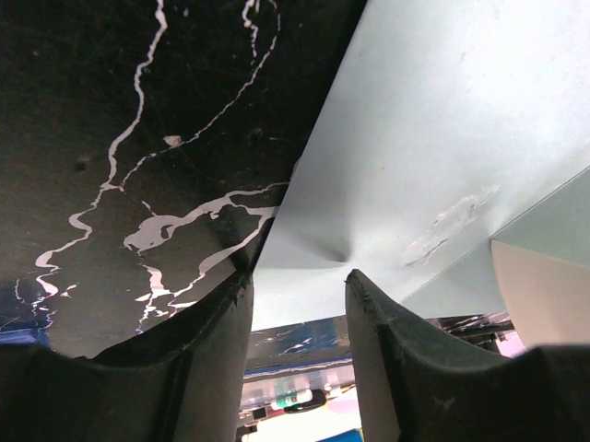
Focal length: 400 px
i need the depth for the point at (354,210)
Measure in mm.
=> 124mm
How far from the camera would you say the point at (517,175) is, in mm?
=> 131mm
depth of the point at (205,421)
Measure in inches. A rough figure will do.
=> 3in
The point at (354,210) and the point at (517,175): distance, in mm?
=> 57mm
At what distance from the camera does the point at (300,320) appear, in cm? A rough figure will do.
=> 23cm
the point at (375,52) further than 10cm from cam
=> no
